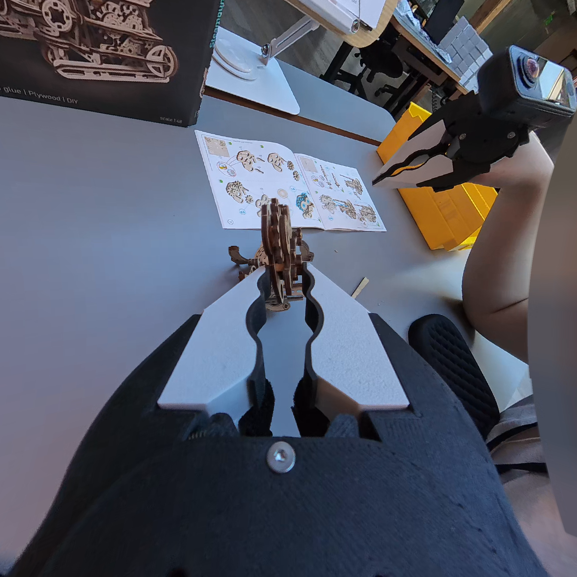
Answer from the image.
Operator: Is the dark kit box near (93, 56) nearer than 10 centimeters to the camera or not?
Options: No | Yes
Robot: No
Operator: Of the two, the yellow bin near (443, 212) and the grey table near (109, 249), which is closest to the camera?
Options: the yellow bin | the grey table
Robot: the grey table
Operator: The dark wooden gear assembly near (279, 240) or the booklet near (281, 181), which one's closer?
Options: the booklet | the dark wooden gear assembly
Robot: the dark wooden gear assembly
